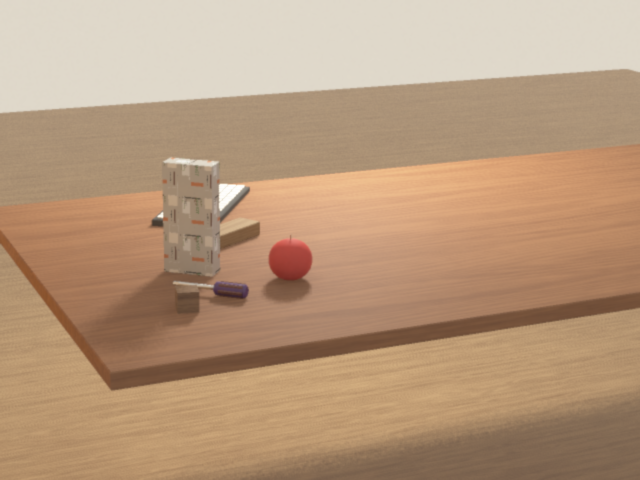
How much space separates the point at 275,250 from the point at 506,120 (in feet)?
15.23

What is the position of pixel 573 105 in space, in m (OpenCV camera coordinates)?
(1.360, -0.721, 7.259)

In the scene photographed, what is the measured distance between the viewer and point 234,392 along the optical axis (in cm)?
351.5

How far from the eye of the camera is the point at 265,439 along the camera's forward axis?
3248 millimetres

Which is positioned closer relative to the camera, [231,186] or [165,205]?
[165,205]

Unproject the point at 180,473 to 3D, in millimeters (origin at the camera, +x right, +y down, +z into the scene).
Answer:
(-317, 530, 3071)

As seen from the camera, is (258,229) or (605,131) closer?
(258,229)

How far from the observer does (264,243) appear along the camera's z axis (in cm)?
261.2

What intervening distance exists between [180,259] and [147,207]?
0.45m

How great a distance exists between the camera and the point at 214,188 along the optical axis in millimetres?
2379

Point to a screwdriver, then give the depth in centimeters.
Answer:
(222, 288), 230.0 centimeters

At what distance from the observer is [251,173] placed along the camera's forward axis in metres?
5.74

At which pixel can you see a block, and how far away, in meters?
[238,231], 2.608 meters

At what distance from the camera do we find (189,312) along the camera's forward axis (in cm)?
223.2

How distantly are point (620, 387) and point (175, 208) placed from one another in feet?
5.40

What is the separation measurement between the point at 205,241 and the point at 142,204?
1.667ft

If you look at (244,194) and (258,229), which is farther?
(244,194)

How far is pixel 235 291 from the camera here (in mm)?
2293

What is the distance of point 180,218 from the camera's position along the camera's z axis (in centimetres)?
240.0
